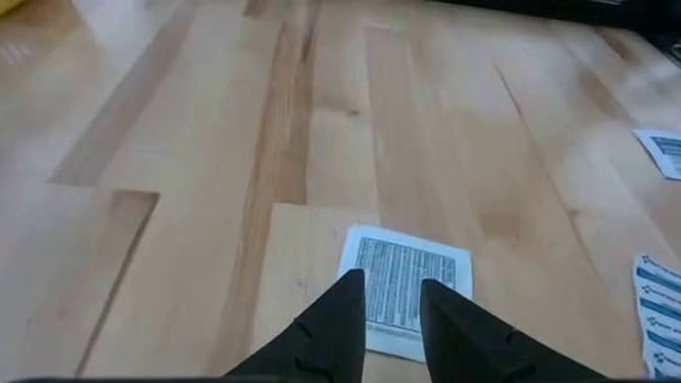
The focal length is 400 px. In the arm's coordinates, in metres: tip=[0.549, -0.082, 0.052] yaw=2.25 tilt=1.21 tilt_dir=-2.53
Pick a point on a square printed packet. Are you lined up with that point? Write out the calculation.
Square printed packet: pixel (406, 287)
Going straight down, the gripper lands at: (374, 346)
Gap right in the picture ≈ 0.012 m
Gap up in the picture ≈ 0.023 m
Picture right, in the arm's axes = (cos(yaw), sin(yaw)) = (cos(2.25), sin(2.25)) = (-0.628, 0.778)
Picture up, in the arm's axes = (-sin(yaw), cos(yaw)) = (-0.778, -0.628)
Move = gap right × picture right + gap up × picture up = 0.012 × (-0.628, 0.778) + 0.023 × (-0.778, -0.628) = (-0.025, -0.005) m
New position = tip + move = (0.549, -0.082) + (-0.025, -0.005) = (0.524, -0.087) m
Length of the move = √((-0.025)² + (-0.005)²) = 0.025 m
Lined up (within 0.02 m)? 0.025 ≥ 0.02, so no
